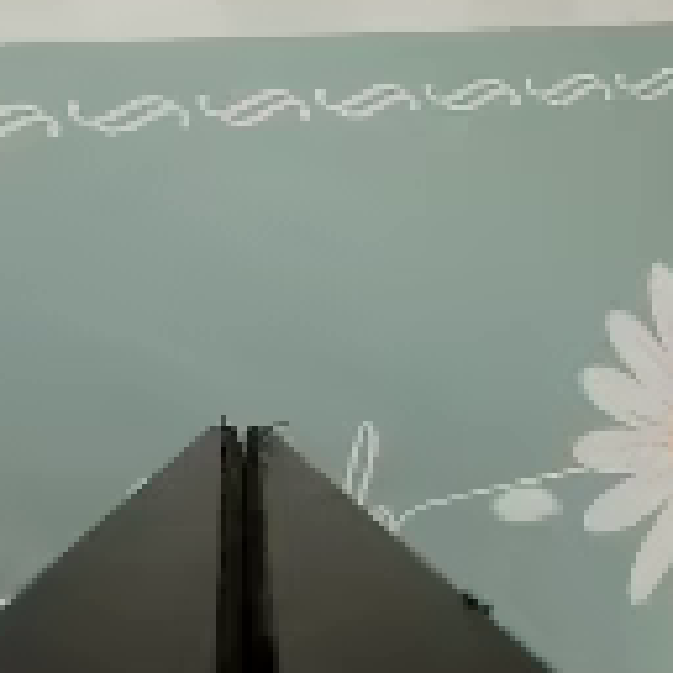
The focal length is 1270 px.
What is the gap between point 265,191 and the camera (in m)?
0.335

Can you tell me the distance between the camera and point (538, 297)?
1.248ft

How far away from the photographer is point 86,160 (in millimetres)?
311

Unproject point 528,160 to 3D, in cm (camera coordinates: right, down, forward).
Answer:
(5.7, -5.2, 37.7)

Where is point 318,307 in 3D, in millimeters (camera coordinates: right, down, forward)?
(-5, -8, 344)

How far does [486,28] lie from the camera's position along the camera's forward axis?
0.368 meters

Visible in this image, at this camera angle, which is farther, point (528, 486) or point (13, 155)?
point (528, 486)

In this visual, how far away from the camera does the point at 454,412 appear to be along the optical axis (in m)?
0.367

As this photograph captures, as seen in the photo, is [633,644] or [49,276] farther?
[633,644]

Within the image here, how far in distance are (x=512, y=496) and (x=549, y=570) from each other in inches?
1.05

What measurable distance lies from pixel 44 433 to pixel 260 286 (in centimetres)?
6.9

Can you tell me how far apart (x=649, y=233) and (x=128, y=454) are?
0.182 metres

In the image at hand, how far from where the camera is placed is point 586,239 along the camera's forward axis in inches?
15.28

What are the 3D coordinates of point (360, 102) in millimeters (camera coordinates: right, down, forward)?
(7, -65, 348)

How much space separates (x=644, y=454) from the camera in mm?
402

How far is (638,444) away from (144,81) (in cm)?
19.3

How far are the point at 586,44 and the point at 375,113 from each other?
0.257 feet

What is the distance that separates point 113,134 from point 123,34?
0.026 meters

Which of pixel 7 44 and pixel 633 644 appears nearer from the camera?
pixel 7 44

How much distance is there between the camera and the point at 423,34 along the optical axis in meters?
0.358

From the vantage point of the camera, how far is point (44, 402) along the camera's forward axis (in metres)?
0.307
